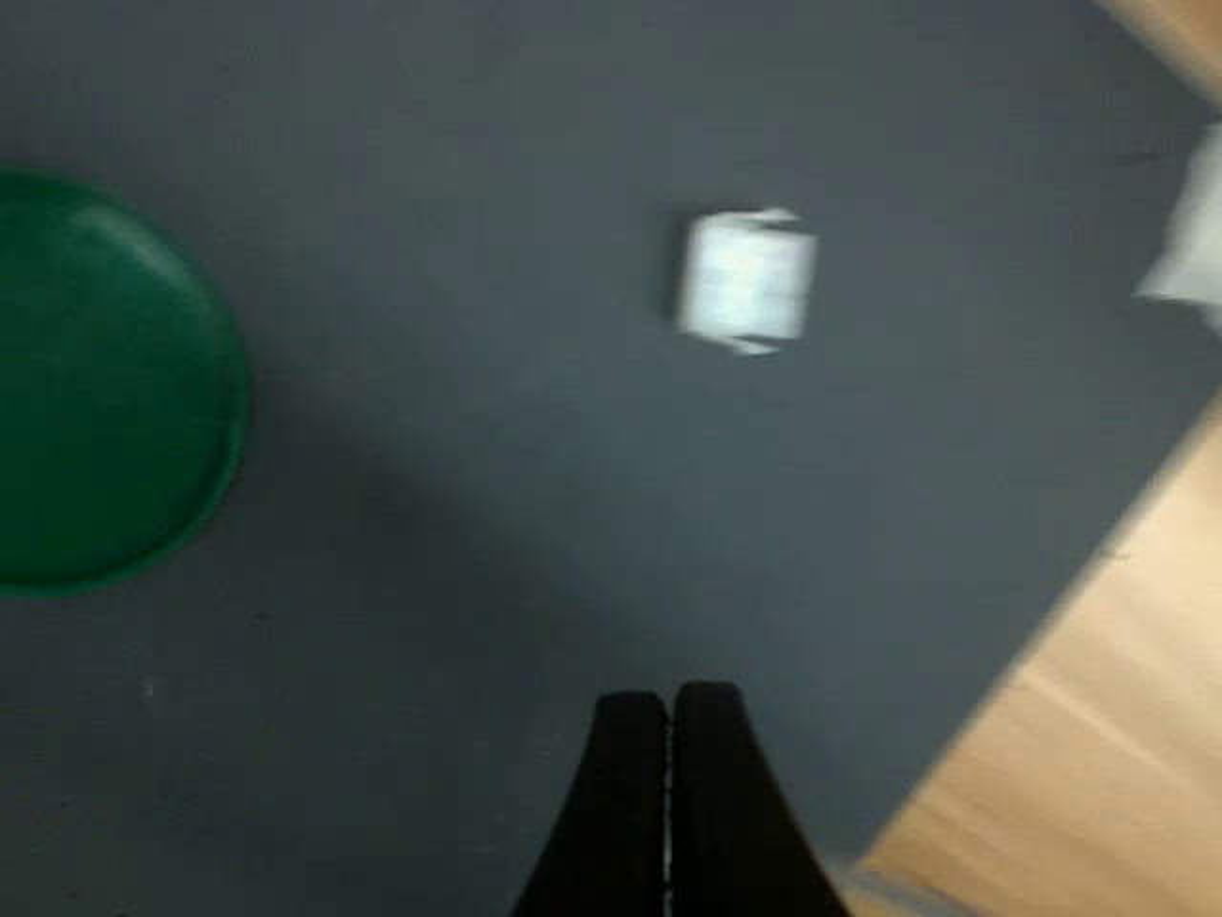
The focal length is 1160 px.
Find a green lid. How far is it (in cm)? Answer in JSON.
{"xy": [96, 383], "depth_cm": 24.4}
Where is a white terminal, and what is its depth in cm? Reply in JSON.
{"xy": [745, 281], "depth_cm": 25.1}
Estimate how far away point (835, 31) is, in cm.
25.2
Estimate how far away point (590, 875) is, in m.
0.128
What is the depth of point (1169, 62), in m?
0.262
